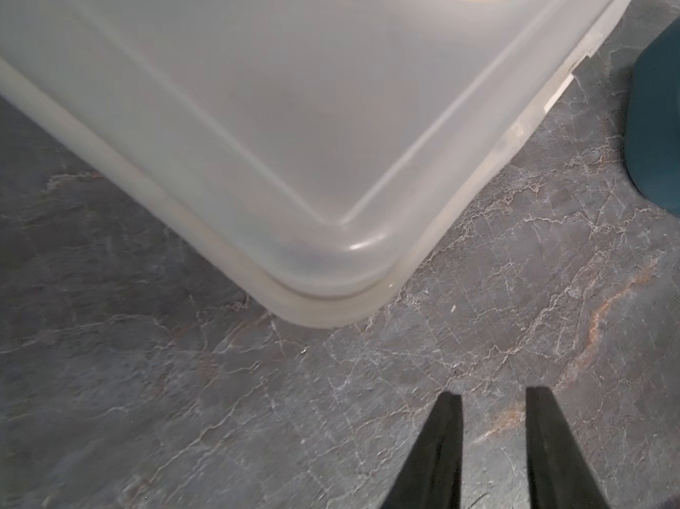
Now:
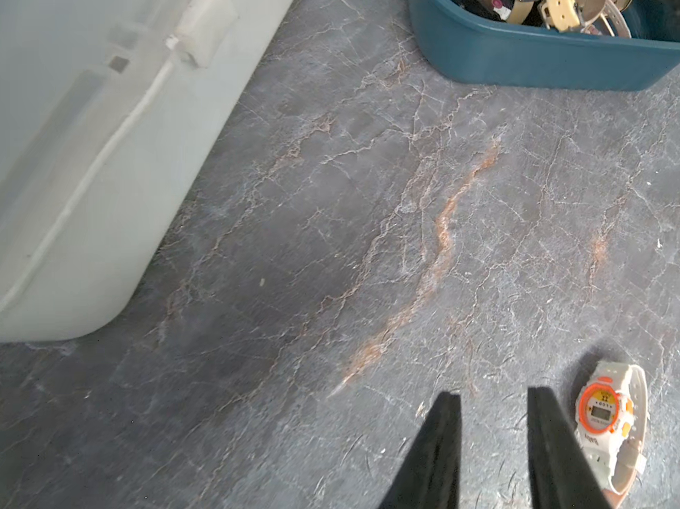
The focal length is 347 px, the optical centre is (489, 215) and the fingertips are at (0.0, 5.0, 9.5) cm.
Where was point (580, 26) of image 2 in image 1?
out of view
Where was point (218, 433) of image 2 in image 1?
[383, 436]
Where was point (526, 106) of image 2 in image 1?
out of view
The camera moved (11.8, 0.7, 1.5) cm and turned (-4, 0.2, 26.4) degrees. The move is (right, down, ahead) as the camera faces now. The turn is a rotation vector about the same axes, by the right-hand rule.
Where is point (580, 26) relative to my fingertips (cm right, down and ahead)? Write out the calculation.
In image 1: out of view, so can't triangulate
Depth by eye ≈ 25.2 cm
Right of the camera ≈ 6.6 cm
Down from the camera ≈ -12.9 cm
Offset = (right, down, depth) − fingertips = (6.6, -12.9, 25.2) − (0.0, 5.0, 9.5) = (6.6, -17.9, 15.7) cm
Between the fingers? no
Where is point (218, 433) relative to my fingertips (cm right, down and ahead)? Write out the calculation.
In image 1: (383, 436)
Lens distortion: small
Corrected for the turn = (383, 436) rotated by (4, -0.2, -26.4) degrees = (486, 427)
Shift in x = 486 − 218 = 268 px
Pixels from centre = 486 − 489 = -3 px
Depth = (focal length × move right − pixels from centre × move ahead) / shift = (347 × 11.8 − (-3) × 1.5) / 268 = (4094.6 − (-4.5)) / 268 = 4099.1 / 268 = 15.3 cm
Right of the camera ≈ -12.0 cm
Down from the camera ≈ 9.1 cm
Offset = (right, down, depth) − fingertips = (-12.0, 9.1, 15.3) − (0.0, 5.0, 9.5) = (-12.0, 4.1, 5.8) cm
Between the fingers? no
